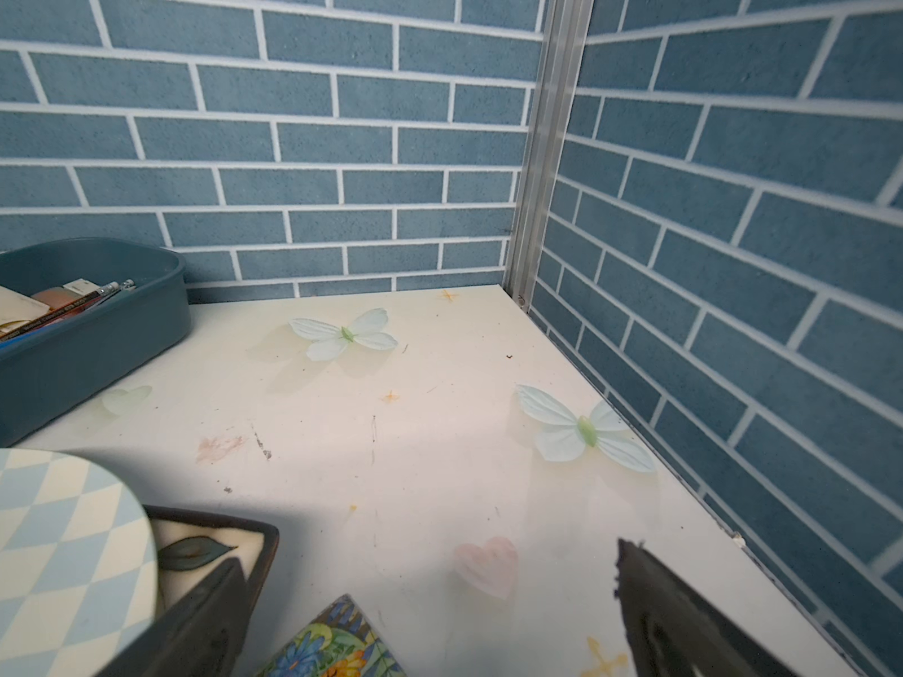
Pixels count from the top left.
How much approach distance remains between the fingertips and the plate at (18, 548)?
5.5 centimetres
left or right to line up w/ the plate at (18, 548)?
left
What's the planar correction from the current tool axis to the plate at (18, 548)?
19.0 centimetres to the left and 6.7 centimetres down
